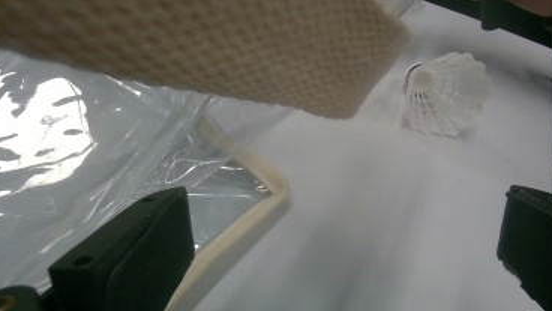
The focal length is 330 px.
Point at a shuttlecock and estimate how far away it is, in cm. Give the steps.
Location: (444, 92)
Edge pixels: (404, 94), (488, 94)
Apparent size = 488 − 404 = 84 px
Physical size ≈ 7.0 cm
Depth = focal length × physical size ÷ apparent size = 330 × 7.0 ÷ 84 = 27.5 cm
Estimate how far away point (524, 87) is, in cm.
36.7
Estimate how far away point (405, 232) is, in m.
0.182
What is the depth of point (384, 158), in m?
0.225
